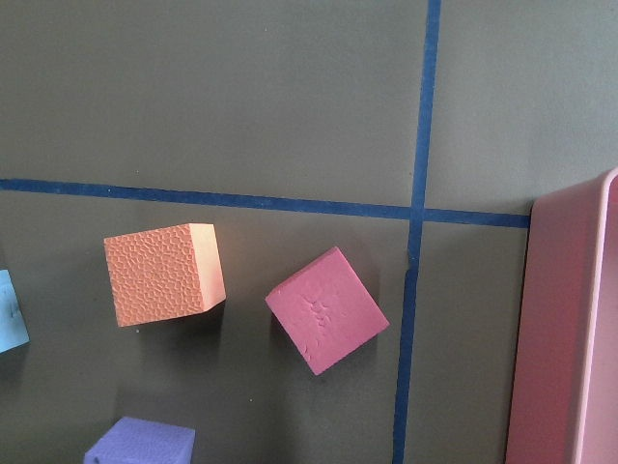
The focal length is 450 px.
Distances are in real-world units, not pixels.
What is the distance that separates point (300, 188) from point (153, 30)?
0.172 meters

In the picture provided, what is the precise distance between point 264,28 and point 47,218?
9.06 inches

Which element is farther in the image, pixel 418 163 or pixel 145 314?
pixel 418 163

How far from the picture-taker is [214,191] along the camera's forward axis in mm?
354

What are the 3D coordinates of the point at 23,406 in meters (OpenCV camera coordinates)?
(-0.233, 0.143, 0.361)

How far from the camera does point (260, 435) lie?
0.355 meters

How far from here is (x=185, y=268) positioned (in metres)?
0.296

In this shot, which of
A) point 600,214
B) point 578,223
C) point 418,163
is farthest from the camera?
point 418,163

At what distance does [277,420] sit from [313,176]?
19.6 centimetres

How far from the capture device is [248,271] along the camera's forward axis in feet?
1.161

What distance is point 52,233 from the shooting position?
1.177 feet

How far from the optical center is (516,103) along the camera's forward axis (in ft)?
1.136

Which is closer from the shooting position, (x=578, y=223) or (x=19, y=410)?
(x=578, y=223)

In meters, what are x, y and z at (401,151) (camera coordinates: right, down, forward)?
(0.071, -0.062, 0.349)

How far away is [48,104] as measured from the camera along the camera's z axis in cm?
35.8

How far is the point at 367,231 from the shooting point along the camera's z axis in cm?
35.1

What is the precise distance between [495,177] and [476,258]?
0.065 m

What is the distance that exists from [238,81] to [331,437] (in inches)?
11.44

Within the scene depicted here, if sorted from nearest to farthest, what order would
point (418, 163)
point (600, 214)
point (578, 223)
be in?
point (600, 214), point (578, 223), point (418, 163)

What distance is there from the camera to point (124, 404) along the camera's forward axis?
1.175 ft

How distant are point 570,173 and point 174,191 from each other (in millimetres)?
310

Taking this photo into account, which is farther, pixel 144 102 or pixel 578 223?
pixel 144 102

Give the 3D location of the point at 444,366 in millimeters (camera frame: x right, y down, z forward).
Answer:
(105, 107, 350)
